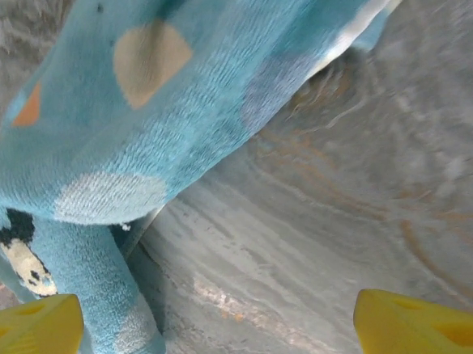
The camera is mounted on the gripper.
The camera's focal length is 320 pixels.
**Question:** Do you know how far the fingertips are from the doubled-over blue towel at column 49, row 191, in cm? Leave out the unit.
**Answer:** 7.4

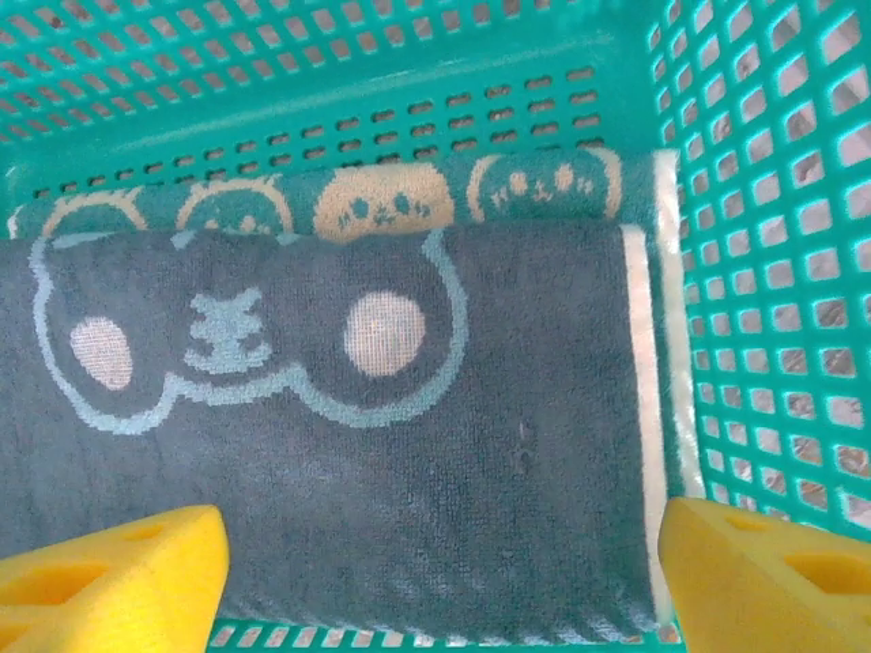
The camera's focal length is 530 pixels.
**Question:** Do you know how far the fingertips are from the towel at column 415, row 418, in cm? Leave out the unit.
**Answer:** 7.3

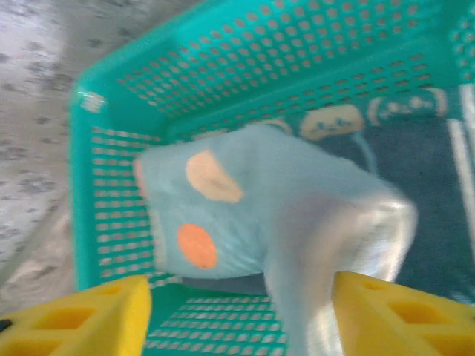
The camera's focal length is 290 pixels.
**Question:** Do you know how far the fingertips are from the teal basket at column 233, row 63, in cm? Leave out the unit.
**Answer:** 21.1

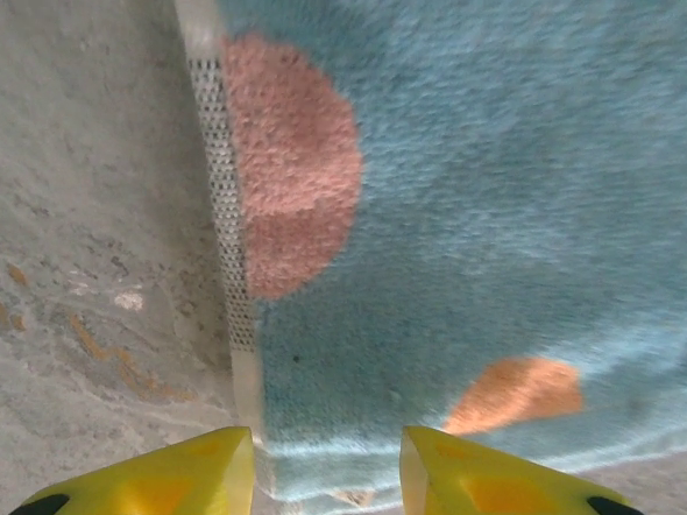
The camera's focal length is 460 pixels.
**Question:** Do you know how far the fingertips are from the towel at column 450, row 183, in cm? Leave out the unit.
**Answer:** 6.0

